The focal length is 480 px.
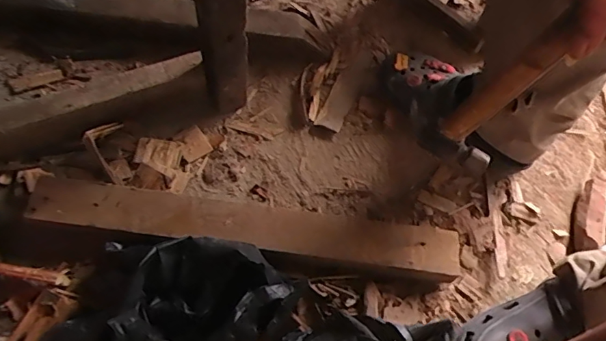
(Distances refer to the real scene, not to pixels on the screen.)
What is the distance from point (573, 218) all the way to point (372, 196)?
0.955ft

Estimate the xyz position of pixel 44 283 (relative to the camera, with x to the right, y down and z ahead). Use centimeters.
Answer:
(-29.1, 12.7, 54.3)

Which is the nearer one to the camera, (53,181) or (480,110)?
(480,110)

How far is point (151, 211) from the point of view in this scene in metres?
0.58

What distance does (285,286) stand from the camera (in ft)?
1.67

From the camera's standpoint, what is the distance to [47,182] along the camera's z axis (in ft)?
1.93

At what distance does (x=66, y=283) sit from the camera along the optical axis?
0.56 m

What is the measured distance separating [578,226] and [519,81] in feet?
1.27

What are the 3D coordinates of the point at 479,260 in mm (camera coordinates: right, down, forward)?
(227, 116, 621)

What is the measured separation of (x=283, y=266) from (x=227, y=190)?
5.54 inches

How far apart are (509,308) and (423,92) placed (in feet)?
1.02

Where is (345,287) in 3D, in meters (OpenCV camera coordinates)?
(0.050, 0.139, 0.576)

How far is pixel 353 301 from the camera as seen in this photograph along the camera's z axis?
1.872 ft

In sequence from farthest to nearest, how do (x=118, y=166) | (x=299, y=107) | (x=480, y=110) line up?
(x=299, y=107) > (x=118, y=166) > (x=480, y=110)

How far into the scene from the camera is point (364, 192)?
662mm

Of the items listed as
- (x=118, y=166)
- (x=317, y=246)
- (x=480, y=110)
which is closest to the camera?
(x=480, y=110)

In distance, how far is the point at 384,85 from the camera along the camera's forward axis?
74.9cm

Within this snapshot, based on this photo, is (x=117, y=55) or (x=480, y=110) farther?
(x=117, y=55)

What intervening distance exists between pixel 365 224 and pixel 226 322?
21.6 cm

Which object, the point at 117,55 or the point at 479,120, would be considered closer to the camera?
the point at 479,120

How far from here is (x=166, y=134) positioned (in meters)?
0.71

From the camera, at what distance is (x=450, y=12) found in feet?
2.75

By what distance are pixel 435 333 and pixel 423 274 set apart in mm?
144
